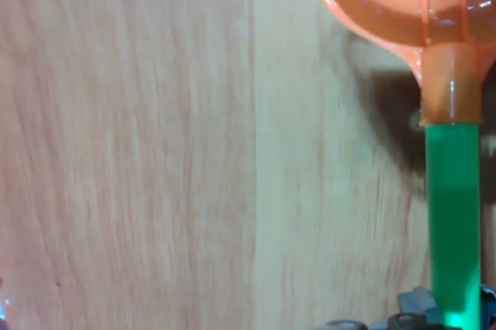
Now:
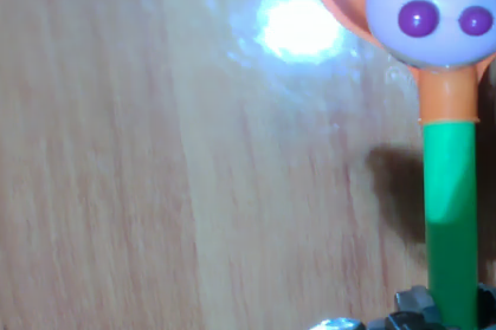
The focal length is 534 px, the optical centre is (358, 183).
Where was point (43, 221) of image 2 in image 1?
[108, 207]
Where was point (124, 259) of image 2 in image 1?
[187, 246]
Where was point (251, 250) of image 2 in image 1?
[308, 254]
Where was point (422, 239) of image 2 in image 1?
hidden
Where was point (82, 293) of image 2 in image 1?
[140, 266]
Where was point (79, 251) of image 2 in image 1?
[143, 234]
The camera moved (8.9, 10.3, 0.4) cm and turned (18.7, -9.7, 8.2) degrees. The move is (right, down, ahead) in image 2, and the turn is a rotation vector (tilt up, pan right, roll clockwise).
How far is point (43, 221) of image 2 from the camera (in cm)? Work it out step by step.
Match in image 1: (108, 207)
Lens distortion: small
Without the rotation = (108, 207) rotated by (-18.7, 9.7, -8.2) degrees = (215, 414)
Shift in y = 414 - 221 = 193 px
Pixels from centre = 414 - 183 = 231 px
Depth = (focal length × move down - pixels from centre × move ahead) / shift = (534 × 10.3 - 231 × 0.4) / 193 = (5500.2 - 92.4) / 193 = 5407.8 / 193 = 28.0 cm
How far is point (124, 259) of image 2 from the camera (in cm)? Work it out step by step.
Match in image 1: (187, 246)
Lens distortion: small
Without the rotation = (187, 246) rotated by (-18.7, 9.7, -8.2) degrees = (295, 450)
Shift in y = 450 - 259 = 191 px
Pixels from centre = 450 - 183 = 267 px
Depth = (focal length × move down - pixels from centre × move ahead) / shift = (534 × 10.3 - 267 × 0.4) / 191 = (5500.2 - 106.8) / 191 = 5393.4 / 191 = 28.2 cm
